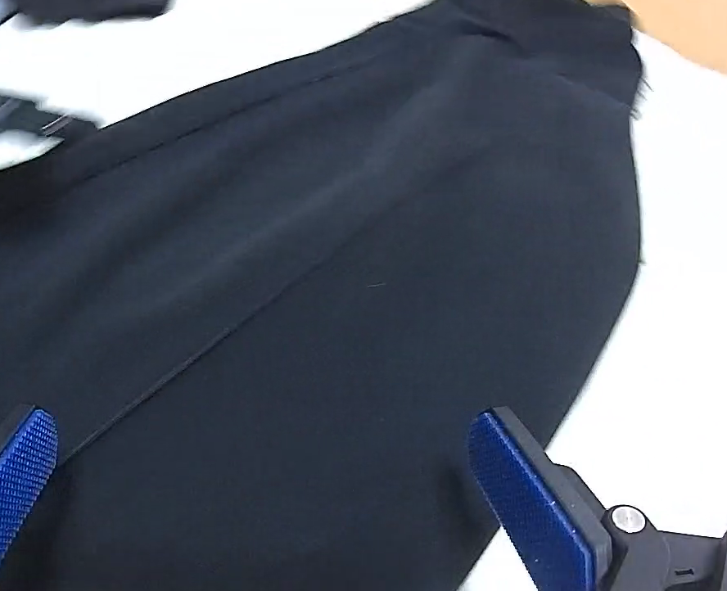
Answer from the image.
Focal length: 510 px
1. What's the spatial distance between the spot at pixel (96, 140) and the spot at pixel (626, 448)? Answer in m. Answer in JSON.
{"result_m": 0.296}
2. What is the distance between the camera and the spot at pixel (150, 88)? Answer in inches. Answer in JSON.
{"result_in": 12.8}
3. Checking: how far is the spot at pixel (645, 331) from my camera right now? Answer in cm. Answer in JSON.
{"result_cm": 24.8}
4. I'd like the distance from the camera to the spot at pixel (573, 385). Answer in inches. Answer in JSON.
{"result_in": 8.2}
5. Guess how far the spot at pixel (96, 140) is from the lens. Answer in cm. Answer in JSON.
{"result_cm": 22.3}
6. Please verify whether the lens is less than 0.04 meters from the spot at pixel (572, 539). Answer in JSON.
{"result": false}
